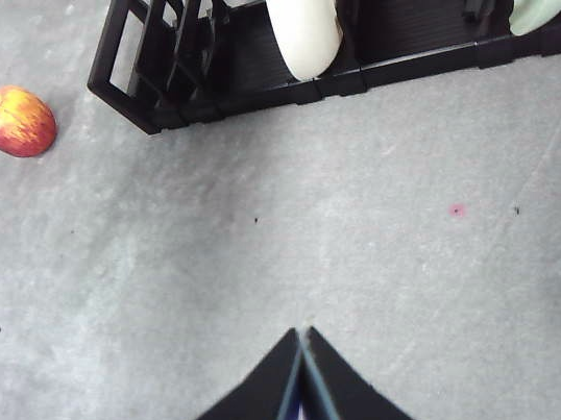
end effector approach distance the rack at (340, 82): 0.289 m.
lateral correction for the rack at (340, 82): Right.
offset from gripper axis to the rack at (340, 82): 0.030 m to the right / 0.060 m up.
